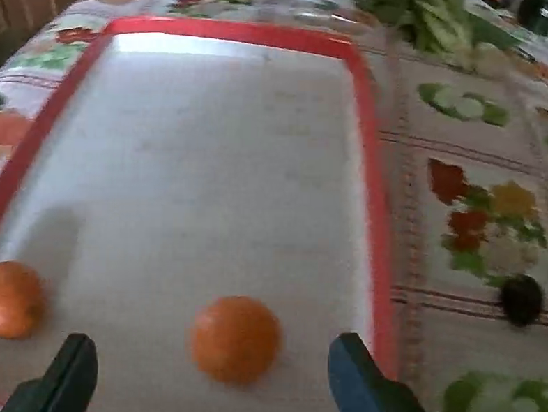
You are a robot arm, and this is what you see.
Compared with the left side of the image, does the right side show less or more of the dark round fruit seen at [521, 296]?
More.
Which side of the orange seen at [235, 337], left or right in the camera view, faces away from the dark round fruit seen at [521, 296]?
Left.
